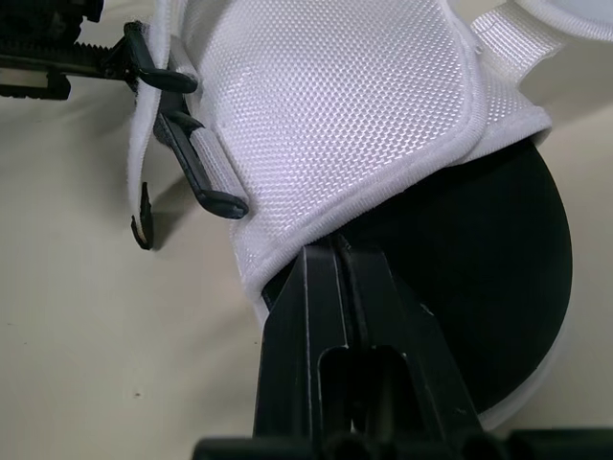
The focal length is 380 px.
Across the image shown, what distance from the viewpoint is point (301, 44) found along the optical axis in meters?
0.10

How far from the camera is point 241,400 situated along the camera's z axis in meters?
0.10

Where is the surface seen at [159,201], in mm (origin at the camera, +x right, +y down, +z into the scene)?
(-60, -12, 151)

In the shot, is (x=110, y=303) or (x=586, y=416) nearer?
(x=586, y=416)

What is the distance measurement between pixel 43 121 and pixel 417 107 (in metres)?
0.20

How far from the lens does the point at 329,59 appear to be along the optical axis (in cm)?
10.2

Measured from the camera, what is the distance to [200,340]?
0.11 m

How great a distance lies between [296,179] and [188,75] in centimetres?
4.7

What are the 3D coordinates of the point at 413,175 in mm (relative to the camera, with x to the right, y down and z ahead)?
(25, -13, 88)

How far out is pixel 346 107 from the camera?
3.77 inches

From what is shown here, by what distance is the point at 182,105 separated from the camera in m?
0.11

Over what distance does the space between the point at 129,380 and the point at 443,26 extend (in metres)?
0.14

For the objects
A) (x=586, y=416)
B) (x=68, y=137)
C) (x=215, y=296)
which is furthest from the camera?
(x=68, y=137)

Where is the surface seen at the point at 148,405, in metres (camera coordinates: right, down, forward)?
(-0.045, 0.049, 0.105)

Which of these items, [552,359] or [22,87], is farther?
[22,87]

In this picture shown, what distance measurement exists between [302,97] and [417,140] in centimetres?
3.2

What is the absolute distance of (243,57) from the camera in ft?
0.36

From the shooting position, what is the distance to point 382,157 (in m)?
0.09

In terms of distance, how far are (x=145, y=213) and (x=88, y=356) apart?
5.3 cm

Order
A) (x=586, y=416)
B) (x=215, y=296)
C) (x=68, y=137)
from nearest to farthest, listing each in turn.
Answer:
(x=586, y=416)
(x=215, y=296)
(x=68, y=137)

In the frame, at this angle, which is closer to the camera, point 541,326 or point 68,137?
point 541,326

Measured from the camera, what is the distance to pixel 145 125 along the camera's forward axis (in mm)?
105
